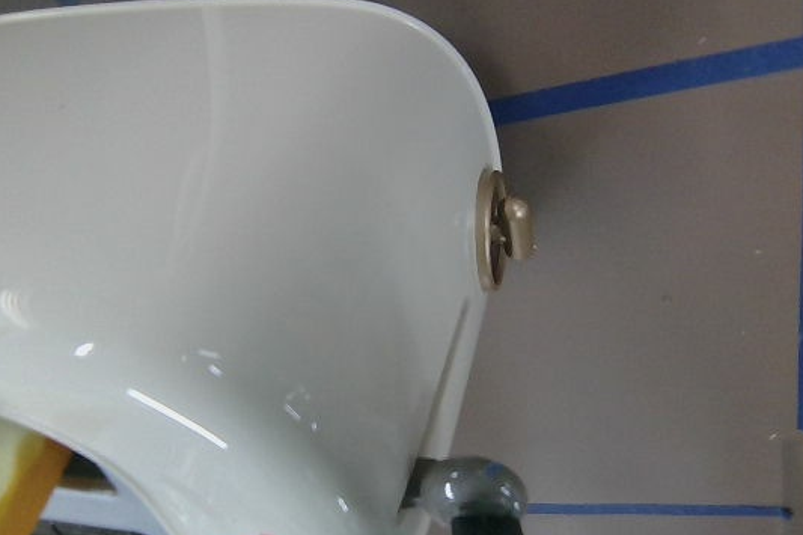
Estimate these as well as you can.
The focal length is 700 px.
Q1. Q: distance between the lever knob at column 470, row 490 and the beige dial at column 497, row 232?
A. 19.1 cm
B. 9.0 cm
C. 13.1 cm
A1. B.

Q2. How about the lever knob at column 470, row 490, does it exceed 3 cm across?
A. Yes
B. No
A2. B.

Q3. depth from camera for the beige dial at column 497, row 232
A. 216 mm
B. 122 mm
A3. A.

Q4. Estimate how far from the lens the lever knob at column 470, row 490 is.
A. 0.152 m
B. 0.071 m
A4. A.

